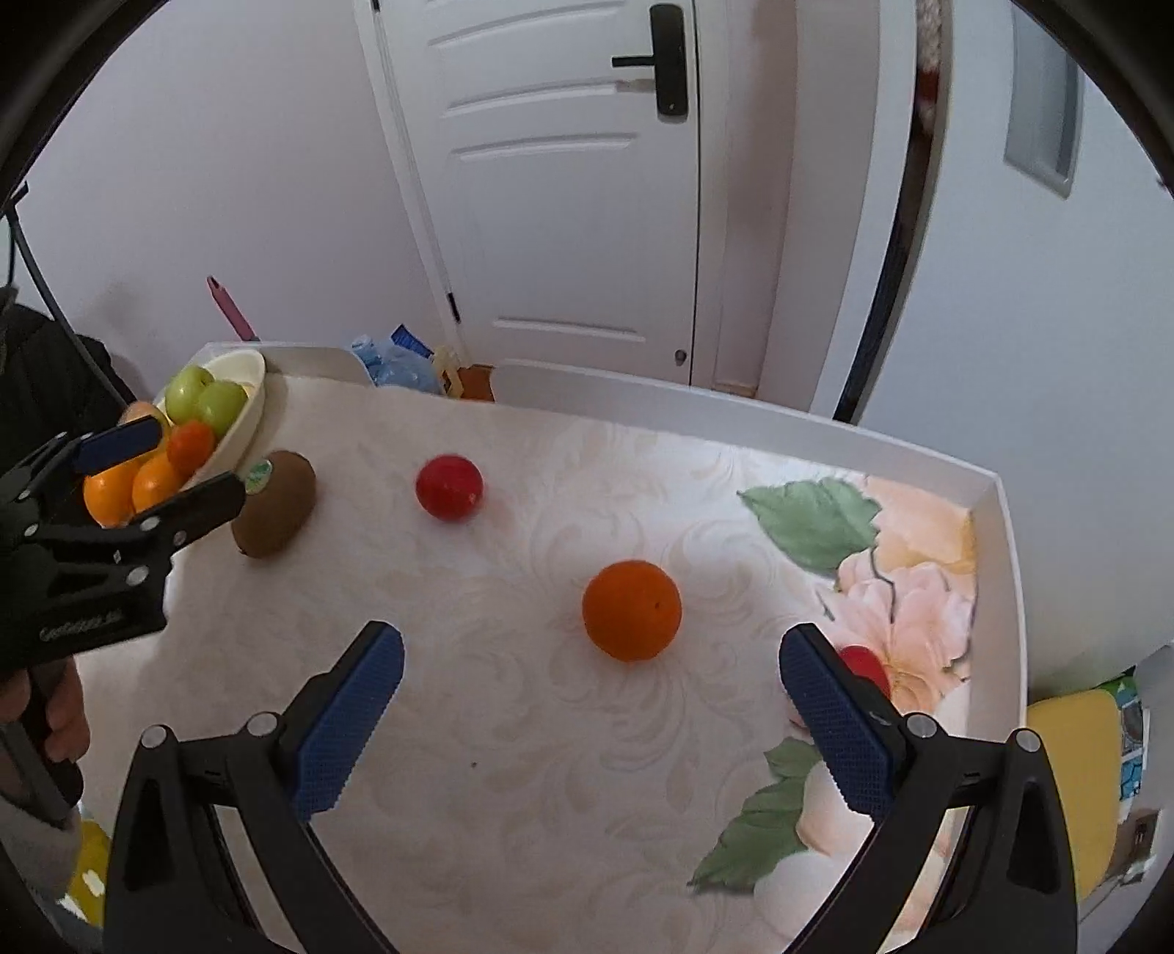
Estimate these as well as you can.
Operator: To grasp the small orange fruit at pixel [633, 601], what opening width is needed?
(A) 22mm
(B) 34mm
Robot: B
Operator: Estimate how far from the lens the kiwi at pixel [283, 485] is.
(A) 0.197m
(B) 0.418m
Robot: A
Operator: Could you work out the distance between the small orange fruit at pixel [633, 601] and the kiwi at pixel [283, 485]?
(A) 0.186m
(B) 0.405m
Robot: A
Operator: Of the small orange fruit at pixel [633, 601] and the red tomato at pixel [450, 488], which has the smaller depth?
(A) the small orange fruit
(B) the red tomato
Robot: A
